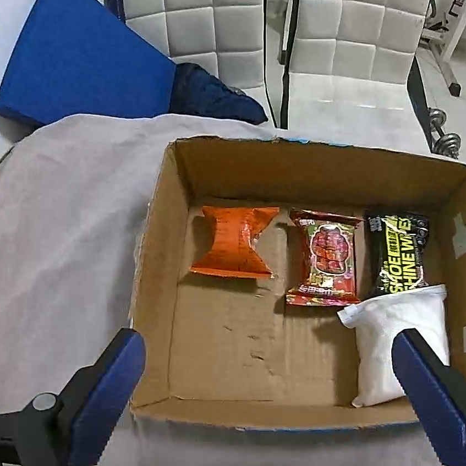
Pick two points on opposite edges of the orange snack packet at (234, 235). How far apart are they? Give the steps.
Physical size ≈ 7.1 cm
Edge pixels: (230, 277), (238, 207)
Size in the image = √((238 - 230)² + (277 - 207)²) = 70 px
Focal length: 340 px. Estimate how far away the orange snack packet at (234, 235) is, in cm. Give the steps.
Depth = focal length · physical size / size in the image = 340 · 7.1 / 70 = 34.5 cm
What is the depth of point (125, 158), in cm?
40.2
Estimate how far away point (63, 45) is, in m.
0.43
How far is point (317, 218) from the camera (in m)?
0.36
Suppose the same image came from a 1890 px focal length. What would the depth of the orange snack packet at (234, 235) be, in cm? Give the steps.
Depth = focal length · physical size / size in the image = 1890 · 7.1 / 70 = 191.7 cm
